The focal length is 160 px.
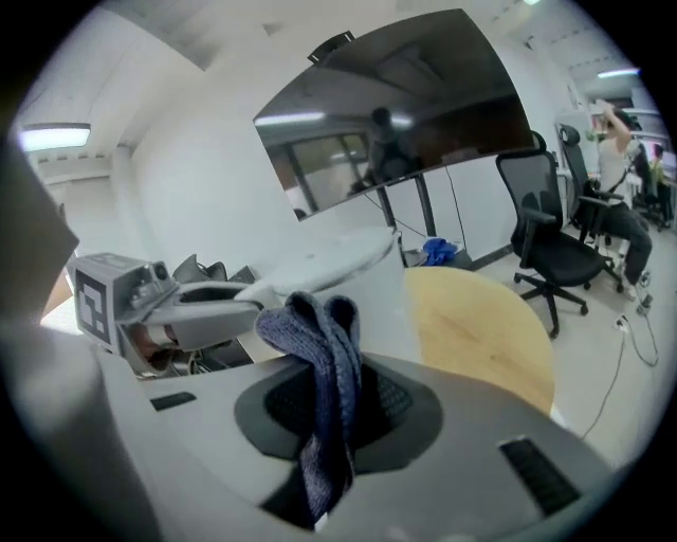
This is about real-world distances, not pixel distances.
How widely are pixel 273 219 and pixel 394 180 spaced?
89.1 centimetres

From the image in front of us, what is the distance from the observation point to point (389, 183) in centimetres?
63.9

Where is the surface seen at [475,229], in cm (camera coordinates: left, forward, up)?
(-121.4, 115.1, 35.2)

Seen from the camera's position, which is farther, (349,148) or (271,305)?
(349,148)

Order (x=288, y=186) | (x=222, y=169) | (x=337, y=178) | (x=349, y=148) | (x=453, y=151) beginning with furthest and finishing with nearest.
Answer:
(x=222, y=169), (x=288, y=186), (x=337, y=178), (x=349, y=148), (x=453, y=151)

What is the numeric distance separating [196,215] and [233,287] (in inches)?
60.27

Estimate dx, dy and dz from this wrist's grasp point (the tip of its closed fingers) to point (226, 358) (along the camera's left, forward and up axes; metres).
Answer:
(0.668, 0.653, -0.484)

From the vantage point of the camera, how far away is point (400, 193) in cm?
104.0

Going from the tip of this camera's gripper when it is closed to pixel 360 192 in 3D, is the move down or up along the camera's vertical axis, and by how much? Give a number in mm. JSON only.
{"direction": "up", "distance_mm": 416}

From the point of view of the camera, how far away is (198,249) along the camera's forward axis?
118.6 cm

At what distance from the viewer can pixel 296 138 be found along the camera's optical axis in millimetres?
655

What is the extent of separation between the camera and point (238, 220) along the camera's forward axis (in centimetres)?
111.5

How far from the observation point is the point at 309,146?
0.663 meters

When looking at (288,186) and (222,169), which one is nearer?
(288,186)

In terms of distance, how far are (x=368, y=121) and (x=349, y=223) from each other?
27.04 inches

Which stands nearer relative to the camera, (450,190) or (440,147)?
(440,147)

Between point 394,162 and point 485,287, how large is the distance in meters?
0.580

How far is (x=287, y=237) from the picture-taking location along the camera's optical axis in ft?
3.860

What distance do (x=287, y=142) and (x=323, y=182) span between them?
301mm

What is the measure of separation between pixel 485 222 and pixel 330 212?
1393 mm

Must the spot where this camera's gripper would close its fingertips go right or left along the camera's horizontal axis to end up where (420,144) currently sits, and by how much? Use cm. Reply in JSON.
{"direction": "right", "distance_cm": 32.9}

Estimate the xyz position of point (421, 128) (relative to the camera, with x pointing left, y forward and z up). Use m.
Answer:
(-0.321, 0.464, 0.550)

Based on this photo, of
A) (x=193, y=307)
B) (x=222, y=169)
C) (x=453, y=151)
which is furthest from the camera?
(x=222, y=169)

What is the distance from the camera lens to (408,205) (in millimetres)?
1075

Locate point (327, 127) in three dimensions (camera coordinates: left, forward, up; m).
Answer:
(0.057, 0.587, 0.645)

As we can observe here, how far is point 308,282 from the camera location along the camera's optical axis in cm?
11.0

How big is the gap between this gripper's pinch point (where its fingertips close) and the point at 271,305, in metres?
0.066
